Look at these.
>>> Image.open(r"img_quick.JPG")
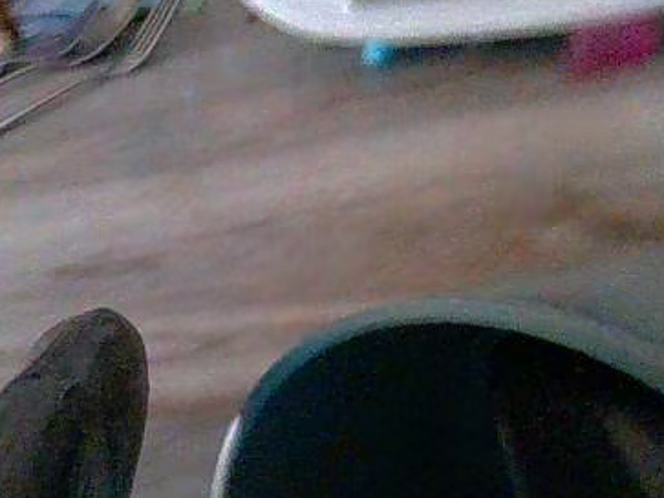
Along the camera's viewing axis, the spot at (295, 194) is 290mm out.
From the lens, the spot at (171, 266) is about 266mm away.
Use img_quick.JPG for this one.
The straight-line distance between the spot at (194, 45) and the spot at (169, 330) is 226mm.
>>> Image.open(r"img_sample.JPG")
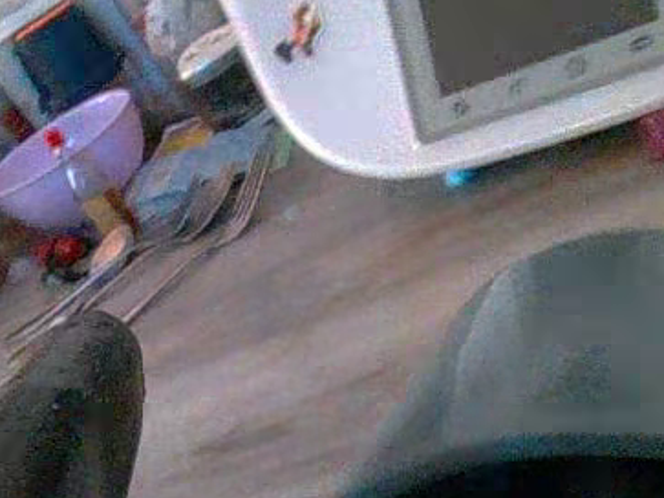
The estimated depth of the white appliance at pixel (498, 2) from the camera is 341mm.
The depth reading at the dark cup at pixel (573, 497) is 80mm.
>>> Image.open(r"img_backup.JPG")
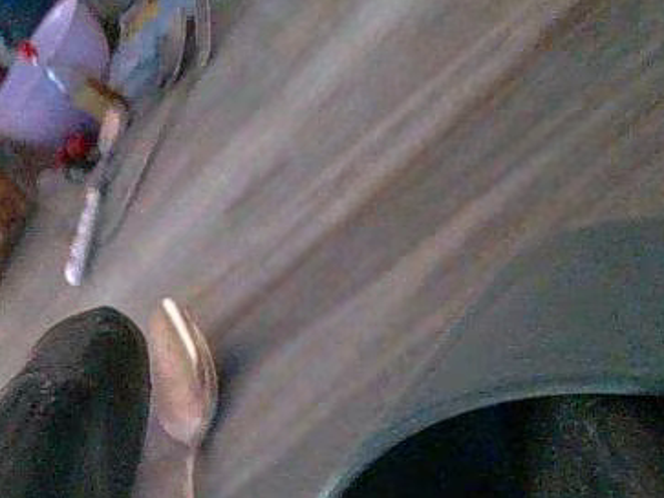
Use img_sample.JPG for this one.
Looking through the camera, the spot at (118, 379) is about 86mm away.
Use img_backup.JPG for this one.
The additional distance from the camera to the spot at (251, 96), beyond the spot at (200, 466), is 143mm.
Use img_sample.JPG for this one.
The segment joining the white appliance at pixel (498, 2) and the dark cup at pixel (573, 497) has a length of 297mm.
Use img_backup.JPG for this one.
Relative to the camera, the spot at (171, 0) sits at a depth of 592mm.
